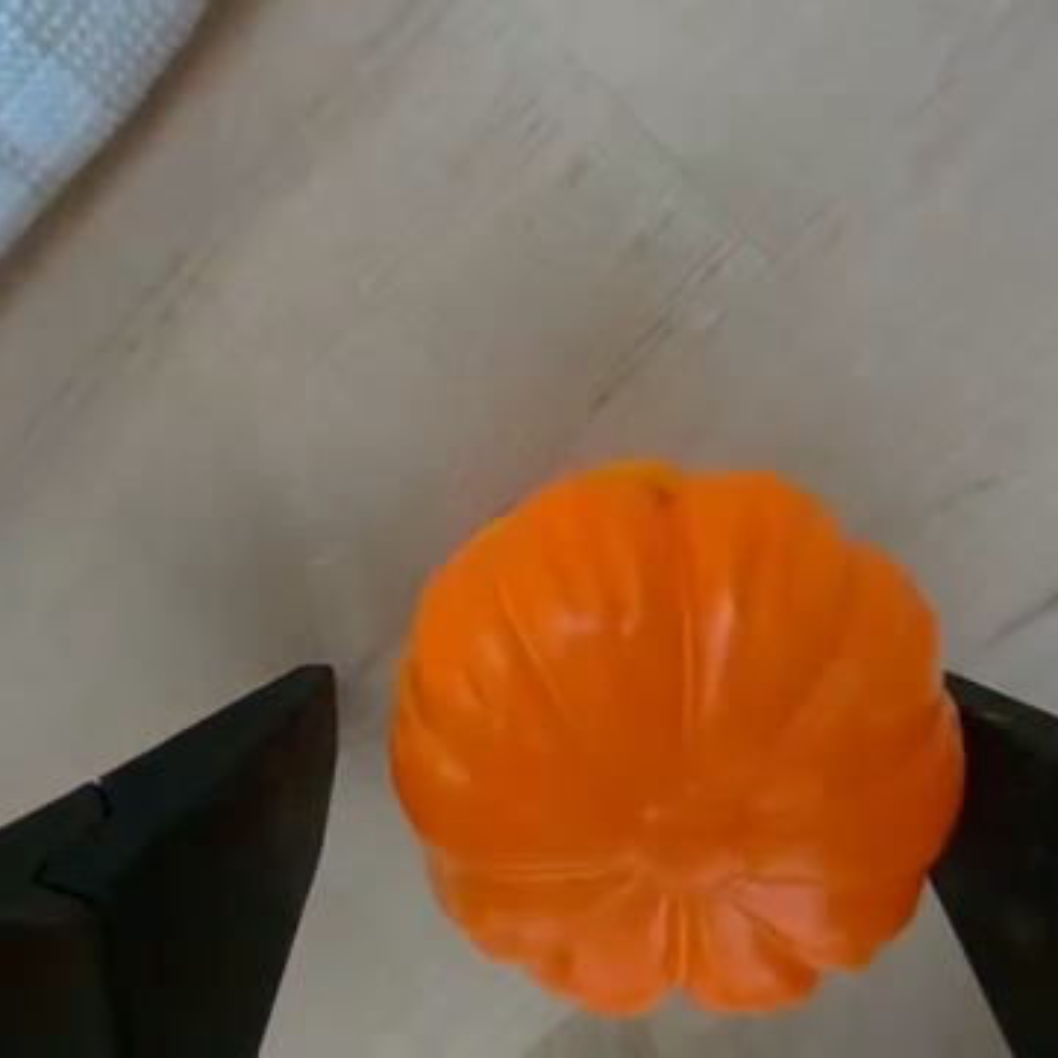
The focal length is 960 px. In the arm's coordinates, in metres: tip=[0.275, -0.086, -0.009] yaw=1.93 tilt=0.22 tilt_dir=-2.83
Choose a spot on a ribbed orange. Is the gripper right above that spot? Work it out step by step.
Ribbed orange: at (671, 733)
Where the gripper would land: (590, 704)
Offset right in the picture ≈ 0.002 m
Offset up in the picture ≈ 0.009 m (as if seen from straight overhead; perspective puts the point's pixel below the landing spot)
Picture right, in the arm's axes = (cos(yaw), sin(yaw)) = (cos(1.93), sin(1.93)) = (-0.352, 0.936)
Picture up, in the arm's axes = (-sin(yaw), cos(yaw)) = (-0.936, -0.352)
Move = offset right × picture right + offset up × picture up = 0.002 × (-0.352, 0.936) + 0.009 × (-0.936, -0.352) = (-0.009, -0.001) m
Goal = tip + move = (0.275, -0.086) + (-0.009, -0.001) = (0.266, -0.087) m
Length of the move = √((-0.009)² + (-0.001)²) = 0.009 m
Lined up (within 0.02 m)? 0.009 < 0.02, so yes
